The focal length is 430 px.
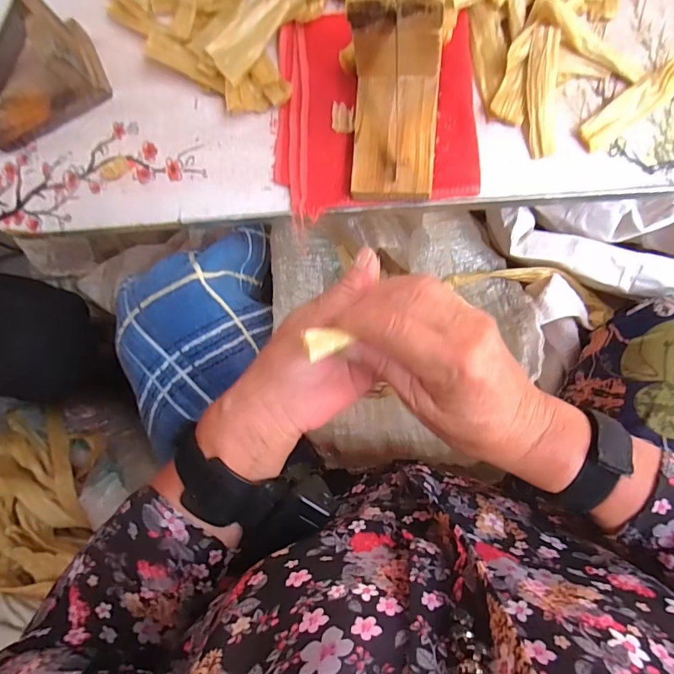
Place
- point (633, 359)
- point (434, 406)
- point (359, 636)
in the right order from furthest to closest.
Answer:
1. point (633, 359)
2. point (434, 406)
3. point (359, 636)

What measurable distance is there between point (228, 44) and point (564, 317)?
1.221 feet

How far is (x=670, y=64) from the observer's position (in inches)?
12.58

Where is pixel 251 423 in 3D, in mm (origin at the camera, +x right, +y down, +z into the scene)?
(-50, 54, 263)

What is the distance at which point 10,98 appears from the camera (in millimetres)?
423

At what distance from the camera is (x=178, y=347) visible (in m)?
0.38

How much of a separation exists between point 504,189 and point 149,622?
1.260ft

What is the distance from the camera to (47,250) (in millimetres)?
652

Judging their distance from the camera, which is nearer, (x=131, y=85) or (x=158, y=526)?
(x=158, y=526)

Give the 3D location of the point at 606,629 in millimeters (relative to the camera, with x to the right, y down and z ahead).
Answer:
(121, 132, 169)

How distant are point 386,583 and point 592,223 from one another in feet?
1.33

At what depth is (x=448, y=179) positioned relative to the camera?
0.34m

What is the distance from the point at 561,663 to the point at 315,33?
1.455ft

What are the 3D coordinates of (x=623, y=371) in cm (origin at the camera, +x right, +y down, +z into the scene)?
(23.6, 2.9, 33.1)

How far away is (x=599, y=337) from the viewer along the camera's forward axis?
38.8cm

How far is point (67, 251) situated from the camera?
663 millimetres

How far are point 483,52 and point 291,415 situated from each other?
0.31 m

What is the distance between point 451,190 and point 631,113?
0.14 m

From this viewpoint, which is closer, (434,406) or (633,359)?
(434,406)

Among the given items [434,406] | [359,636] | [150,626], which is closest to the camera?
[359,636]

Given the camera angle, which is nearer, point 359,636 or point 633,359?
point 359,636

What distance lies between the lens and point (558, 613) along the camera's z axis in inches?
7.07

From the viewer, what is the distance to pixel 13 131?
1.419 ft
